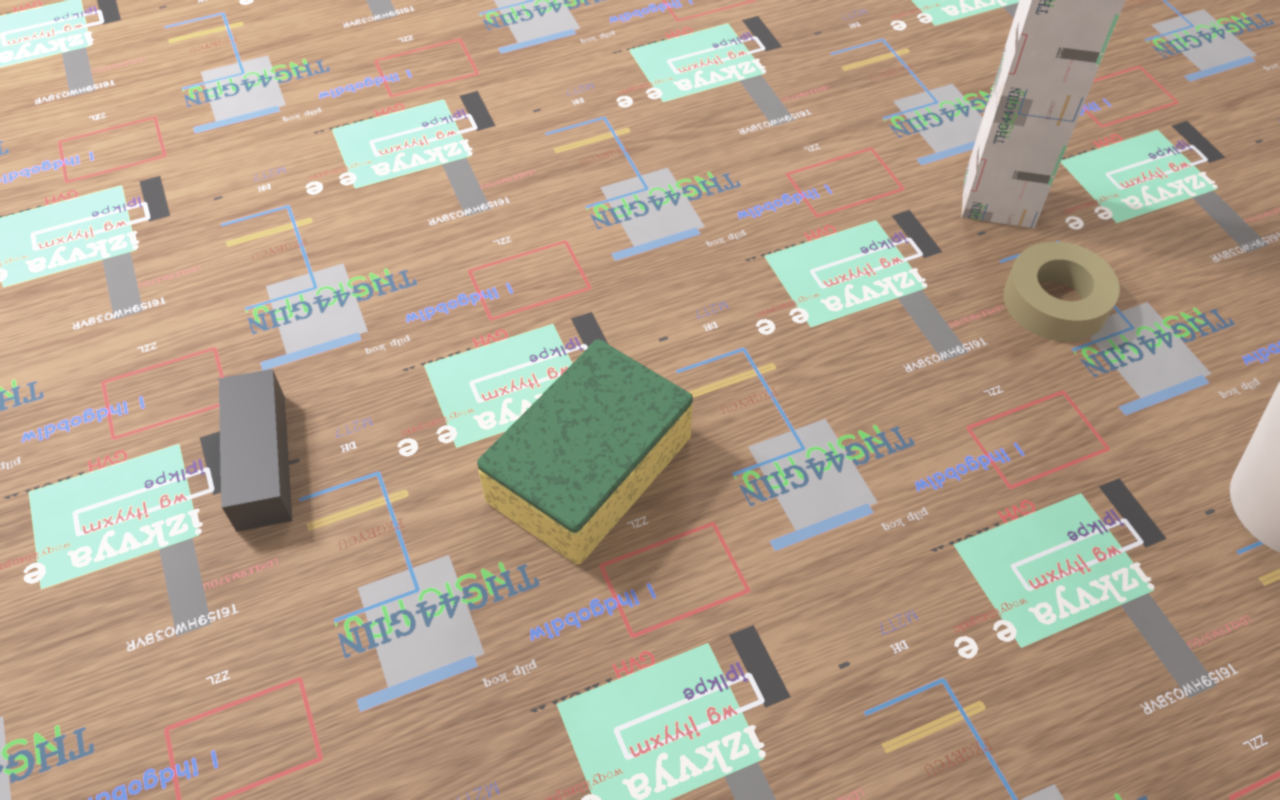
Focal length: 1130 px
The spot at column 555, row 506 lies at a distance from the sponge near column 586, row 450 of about 35 millimeters.
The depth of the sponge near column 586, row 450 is 558 millimeters.
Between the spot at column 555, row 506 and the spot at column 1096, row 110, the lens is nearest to the spot at column 555, row 506.
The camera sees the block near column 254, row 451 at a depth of 574 millimeters.
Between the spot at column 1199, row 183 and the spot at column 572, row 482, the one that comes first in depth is the spot at column 572, row 482.
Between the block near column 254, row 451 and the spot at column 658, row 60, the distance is 401 millimeters.
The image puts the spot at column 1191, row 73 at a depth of 784 millimeters.
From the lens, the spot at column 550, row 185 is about 721 millimeters away.
